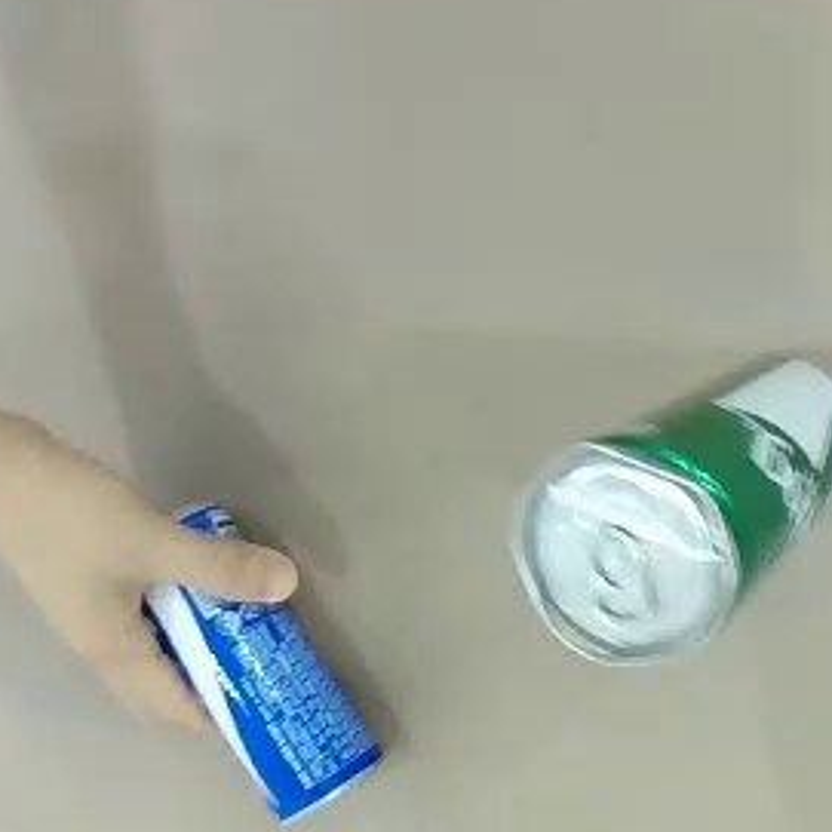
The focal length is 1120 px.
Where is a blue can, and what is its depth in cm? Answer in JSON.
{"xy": [268, 695], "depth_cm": 44.5}
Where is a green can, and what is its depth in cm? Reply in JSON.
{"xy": [683, 511], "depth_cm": 23.3}
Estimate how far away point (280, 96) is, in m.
0.415
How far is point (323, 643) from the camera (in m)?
0.481
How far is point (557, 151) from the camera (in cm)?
35.9
